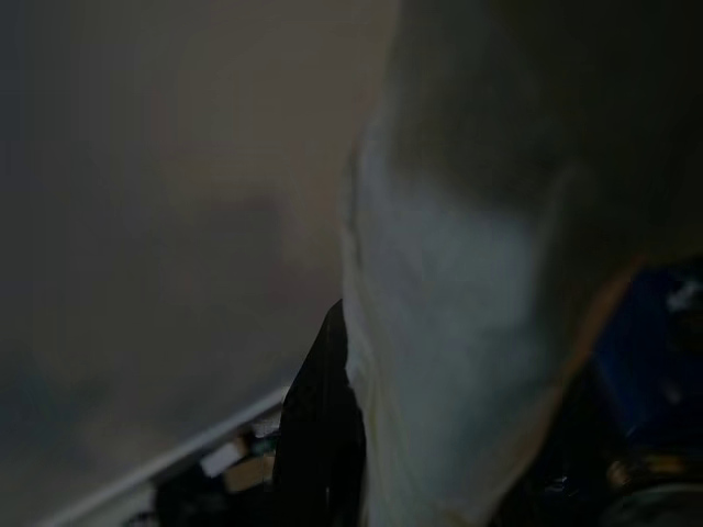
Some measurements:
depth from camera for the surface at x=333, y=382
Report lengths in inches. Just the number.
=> 2.9
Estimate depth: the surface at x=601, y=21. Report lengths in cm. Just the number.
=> 9.7
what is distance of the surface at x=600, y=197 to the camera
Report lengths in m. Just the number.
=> 0.093
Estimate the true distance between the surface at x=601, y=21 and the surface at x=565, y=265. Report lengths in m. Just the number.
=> 0.059
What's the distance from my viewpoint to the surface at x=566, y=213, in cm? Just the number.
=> 8.1
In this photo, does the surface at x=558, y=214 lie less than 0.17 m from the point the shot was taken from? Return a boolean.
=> true
